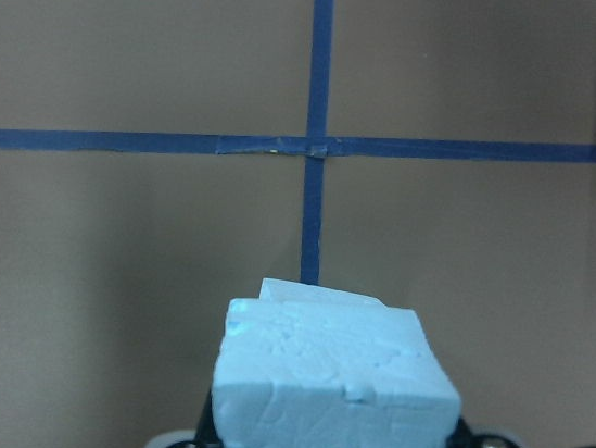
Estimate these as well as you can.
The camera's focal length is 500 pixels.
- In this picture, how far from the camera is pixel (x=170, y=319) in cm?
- The z-distance from the camera to pixel (x=170, y=319) is 25.6 centimetres.
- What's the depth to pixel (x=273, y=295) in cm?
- In camera coordinates, pixel (x=273, y=295) has a depth of 24.5 centimetres.
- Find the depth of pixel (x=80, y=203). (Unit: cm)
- Pixel (x=80, y=203) sits 24.8 centimetres from the camera.
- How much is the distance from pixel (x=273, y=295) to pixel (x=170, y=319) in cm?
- Pixel (x=170, y=319) lies at a distance from pixel (x=273, y=295) of about 5.6 centimetres.
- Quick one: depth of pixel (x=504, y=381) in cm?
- Seen from the camera, pixel (x=504, y=381) lies at a depth of 27.8 centimetres.
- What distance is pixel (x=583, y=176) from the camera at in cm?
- Pixel (x=583, y=176) is at a depth of 27.5 centimetres.
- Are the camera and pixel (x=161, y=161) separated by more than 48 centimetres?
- Nope
